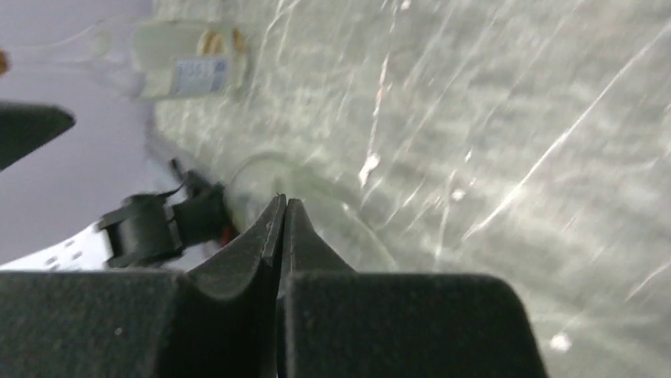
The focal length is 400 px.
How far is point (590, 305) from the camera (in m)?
0.226
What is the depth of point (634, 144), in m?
0.200
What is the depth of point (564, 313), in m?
0.237
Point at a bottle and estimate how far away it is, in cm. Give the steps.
Pixel: (161, 59)
Edge pixels: (104, 84), (107, 19)
Size in the image = √((107 - 104)² + (84 - 19)²) = 65 px
Actual size ≈ 6.5 cm
Depth = focal length · actual size / size in the image = 400 · 6.5 / 65 = 40.0 cm
